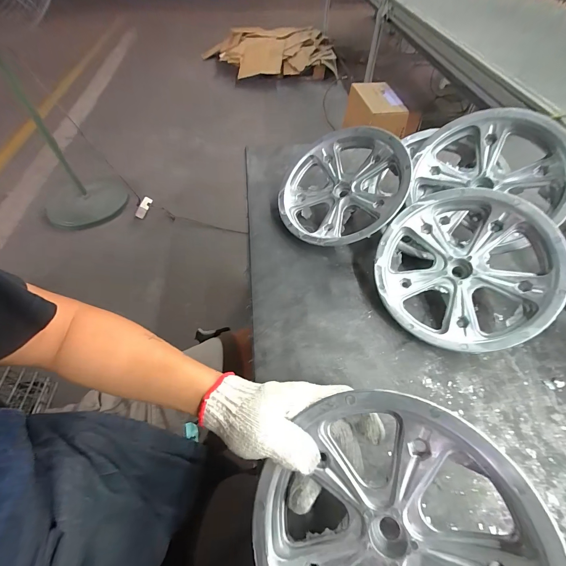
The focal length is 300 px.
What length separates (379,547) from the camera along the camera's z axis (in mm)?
244

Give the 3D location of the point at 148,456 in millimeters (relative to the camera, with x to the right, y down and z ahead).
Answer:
(-178, 230, 397)

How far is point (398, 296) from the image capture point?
41.5 centimetres

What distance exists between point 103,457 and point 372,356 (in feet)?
1.18

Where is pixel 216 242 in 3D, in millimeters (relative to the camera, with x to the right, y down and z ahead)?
(-366, -222, 1631)

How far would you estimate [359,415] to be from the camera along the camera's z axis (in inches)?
10.83

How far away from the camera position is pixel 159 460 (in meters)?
0.40

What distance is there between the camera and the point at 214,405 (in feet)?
0.95

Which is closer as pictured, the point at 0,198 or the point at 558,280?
the point at 558,280

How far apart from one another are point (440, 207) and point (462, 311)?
0.15 metres

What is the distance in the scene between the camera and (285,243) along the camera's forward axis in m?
0.50

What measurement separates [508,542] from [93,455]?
16.61 inches

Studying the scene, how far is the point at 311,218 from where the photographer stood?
52.9cm

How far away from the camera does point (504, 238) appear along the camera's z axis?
1.317ft

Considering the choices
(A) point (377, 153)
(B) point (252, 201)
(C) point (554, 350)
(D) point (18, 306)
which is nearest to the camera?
(D) point (18, 306)

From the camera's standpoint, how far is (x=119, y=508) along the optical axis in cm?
34.9

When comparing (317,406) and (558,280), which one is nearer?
(317,406)

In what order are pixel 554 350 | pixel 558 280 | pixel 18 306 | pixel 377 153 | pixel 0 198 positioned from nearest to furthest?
pixel 18 306, pixel 558 280, pixel 554 350, pixel 377 153, pixel 0 198

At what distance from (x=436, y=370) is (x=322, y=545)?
231mm

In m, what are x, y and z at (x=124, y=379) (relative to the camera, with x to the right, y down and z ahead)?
(-0.171, 0.104, 0.323)

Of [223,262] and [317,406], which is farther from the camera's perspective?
[223,262]

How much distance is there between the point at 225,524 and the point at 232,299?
1015 millimetres

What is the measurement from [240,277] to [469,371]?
4.372 feet
